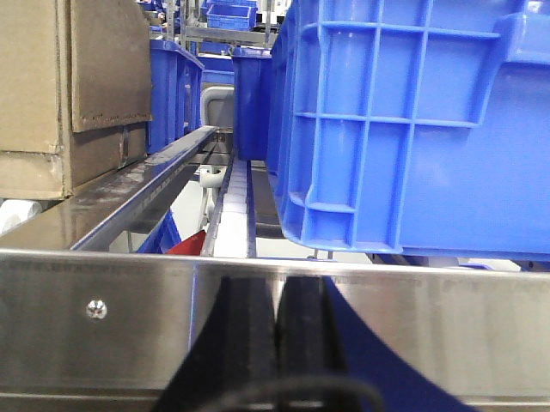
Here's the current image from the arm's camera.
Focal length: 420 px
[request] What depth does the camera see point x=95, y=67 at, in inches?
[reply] about 15.0 inches
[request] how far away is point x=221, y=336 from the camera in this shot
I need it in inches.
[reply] about 3.2 inches
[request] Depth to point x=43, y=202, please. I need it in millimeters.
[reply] about 350 millimeters
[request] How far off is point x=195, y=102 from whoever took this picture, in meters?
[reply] about 0.931 meters
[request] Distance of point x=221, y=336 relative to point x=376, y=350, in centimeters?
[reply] about 2.9 centimeters
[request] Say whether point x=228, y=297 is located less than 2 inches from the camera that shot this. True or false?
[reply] false
